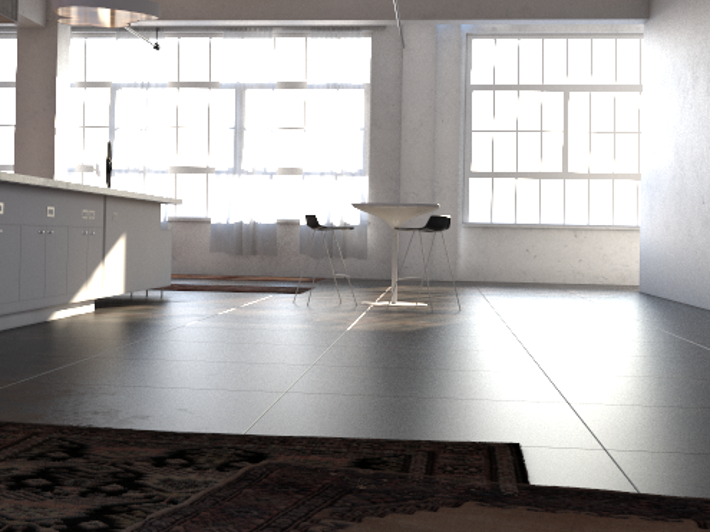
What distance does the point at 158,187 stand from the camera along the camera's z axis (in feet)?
63.7

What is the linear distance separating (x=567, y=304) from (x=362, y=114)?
728 centimetres

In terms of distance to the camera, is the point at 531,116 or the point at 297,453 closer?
the point at 297,453

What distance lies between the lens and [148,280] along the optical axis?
37.8 ft

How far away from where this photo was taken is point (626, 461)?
12.2 ft

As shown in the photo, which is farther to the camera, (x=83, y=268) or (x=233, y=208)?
(x=233, y=208)

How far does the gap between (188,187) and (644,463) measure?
16412mm

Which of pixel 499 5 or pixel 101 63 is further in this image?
pixel 101 63

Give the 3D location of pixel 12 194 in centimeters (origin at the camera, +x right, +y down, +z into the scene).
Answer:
(-212, -44, 771)

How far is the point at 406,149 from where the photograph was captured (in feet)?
62.8

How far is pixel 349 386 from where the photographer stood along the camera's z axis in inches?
210

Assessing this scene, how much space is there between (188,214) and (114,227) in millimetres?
9452

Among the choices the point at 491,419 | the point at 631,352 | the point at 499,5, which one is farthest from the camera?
the point at 499,5

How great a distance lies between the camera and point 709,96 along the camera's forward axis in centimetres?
1262

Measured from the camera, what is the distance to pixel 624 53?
19327mm

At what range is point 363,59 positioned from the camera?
1942 cm

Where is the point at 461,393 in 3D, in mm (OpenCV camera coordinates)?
(426, 514, 5203)

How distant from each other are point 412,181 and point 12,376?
1412 centimetres

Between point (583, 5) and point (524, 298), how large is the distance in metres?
4.58

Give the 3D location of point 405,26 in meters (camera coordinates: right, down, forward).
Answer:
(0.75, -3.61, 19.12)

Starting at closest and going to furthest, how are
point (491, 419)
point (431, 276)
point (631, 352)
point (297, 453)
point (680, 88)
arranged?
point (297, 453)
point (491, 419)
point (631, 352)
point (680, 88)
point (431, 276)

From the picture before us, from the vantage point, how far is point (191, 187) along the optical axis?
1963 cm

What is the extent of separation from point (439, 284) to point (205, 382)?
12394 millimetres
